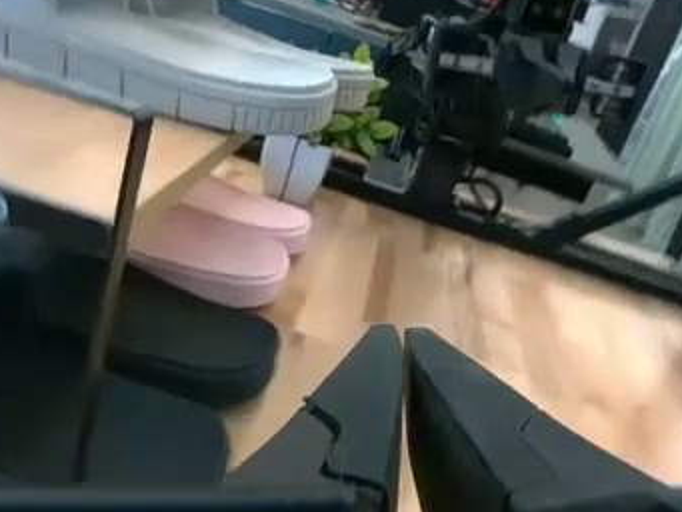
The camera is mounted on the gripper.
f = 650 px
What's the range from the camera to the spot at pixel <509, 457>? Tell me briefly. Roughly 6 centimetres from the viewpoint.
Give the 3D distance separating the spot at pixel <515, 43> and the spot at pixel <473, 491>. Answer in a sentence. The distance is about 52 centimetres.
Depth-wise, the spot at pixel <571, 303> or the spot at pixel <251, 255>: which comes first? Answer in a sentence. It looks like the spot at pixel <251, 255> is nearer.
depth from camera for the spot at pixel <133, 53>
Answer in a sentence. It's roughly 28 centimetres from the lens.
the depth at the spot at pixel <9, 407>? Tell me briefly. Close to 28 centimetres.
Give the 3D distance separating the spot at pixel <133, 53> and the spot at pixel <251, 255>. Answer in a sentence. The distance is about 20 centimetres.
